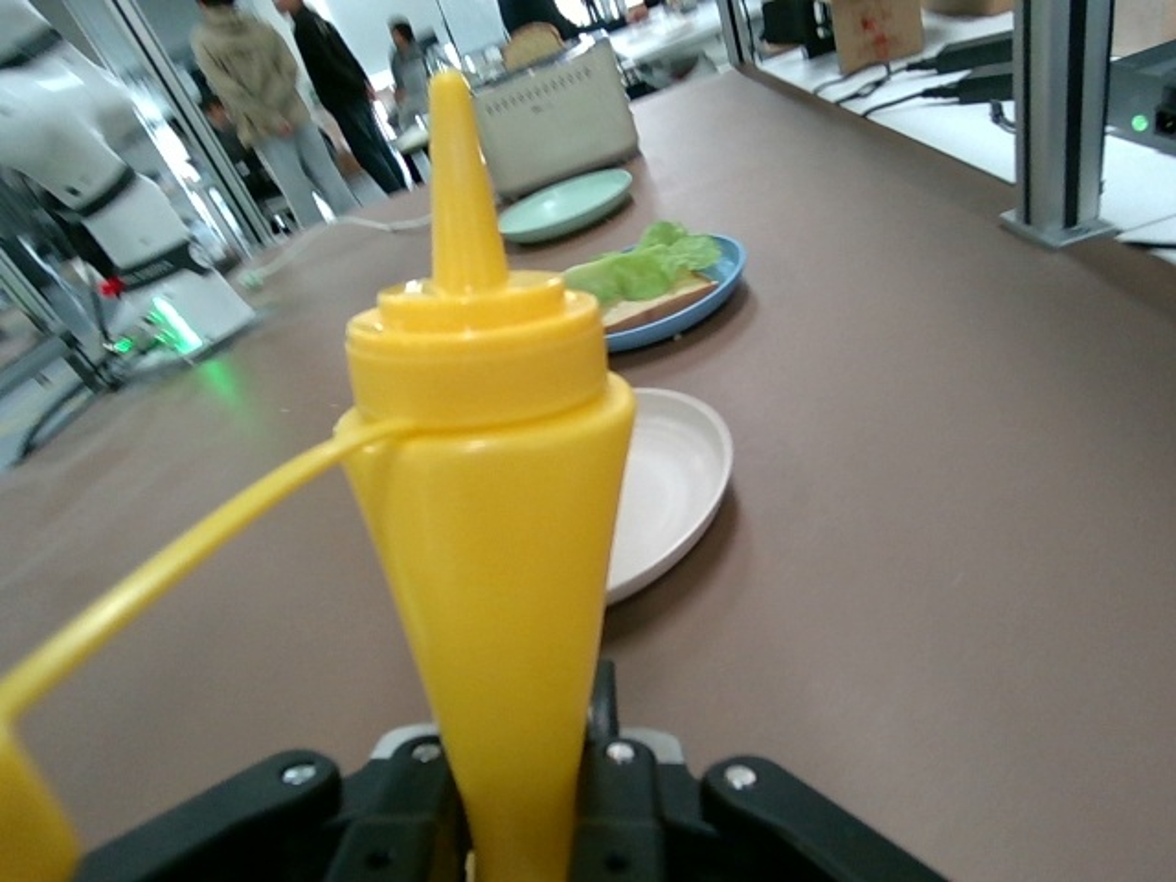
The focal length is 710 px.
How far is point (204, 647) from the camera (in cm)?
45.4
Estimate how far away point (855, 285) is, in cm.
55.5
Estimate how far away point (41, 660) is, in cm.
7.6
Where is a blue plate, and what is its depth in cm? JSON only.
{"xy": [732, 256], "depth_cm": 63.4}
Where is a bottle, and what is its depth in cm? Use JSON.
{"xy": [491, 495], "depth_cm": 9.3}
